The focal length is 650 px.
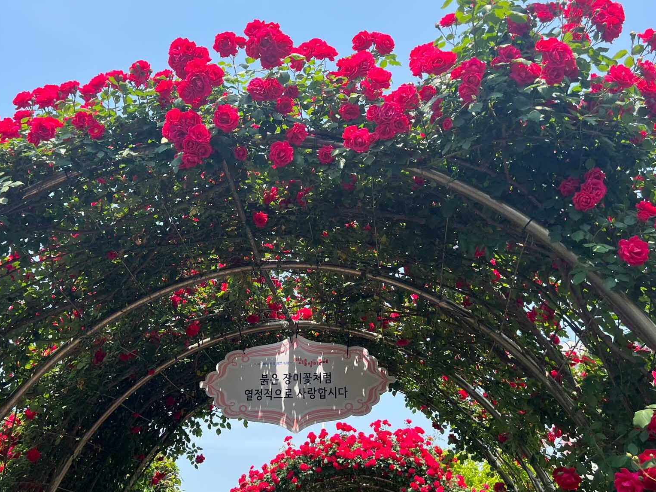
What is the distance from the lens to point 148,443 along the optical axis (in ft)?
16.6

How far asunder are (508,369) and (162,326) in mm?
2216

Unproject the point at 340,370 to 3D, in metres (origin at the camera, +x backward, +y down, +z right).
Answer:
(-3.87, 0.74, 0.07)

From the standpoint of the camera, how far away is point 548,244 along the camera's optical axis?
2.46 metres

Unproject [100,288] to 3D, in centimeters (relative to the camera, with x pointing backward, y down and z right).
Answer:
(-358, 24, -128)

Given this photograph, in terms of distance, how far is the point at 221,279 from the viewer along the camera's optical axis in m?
4.41

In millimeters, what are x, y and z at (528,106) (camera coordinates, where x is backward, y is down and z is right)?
(-2319, -492, 703)

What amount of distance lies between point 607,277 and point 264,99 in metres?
1.42

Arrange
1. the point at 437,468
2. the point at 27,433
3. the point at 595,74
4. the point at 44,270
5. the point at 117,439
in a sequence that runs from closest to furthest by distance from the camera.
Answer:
the point at 595,74 → the point at 44,270 → the point at 27,433 → the point at 117,439 → the point at 437,468

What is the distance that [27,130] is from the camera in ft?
9.33

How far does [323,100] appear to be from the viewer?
2711 millimetres

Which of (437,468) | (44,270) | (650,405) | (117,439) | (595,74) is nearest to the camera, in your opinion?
(650,405)

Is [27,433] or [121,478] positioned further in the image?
[121,478]

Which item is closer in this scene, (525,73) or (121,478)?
(525,73)

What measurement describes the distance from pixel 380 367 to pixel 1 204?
7.91 feet

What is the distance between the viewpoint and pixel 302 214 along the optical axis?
331 centimetres

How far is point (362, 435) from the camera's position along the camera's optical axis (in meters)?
8.04

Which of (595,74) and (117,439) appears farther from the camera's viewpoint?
(117,439)

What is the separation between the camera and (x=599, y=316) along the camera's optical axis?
2499 mm

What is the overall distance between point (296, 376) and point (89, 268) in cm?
135

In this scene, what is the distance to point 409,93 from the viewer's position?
2.46m

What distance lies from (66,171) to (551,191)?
1.98m

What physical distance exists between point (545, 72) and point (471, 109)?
30 cm
